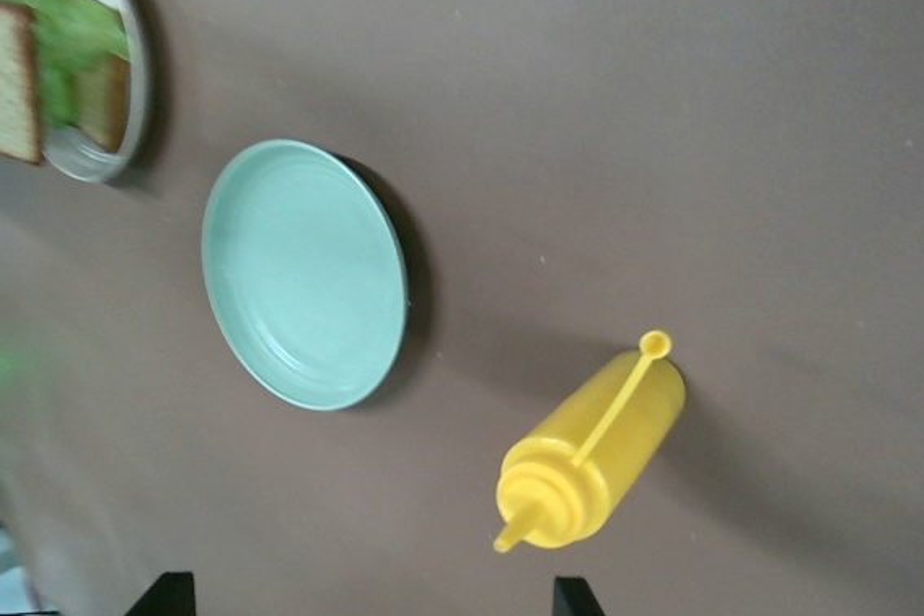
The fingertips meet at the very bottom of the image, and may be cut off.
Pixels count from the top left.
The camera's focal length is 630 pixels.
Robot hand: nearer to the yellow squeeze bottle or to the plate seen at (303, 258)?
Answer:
yellow squeeze bottle
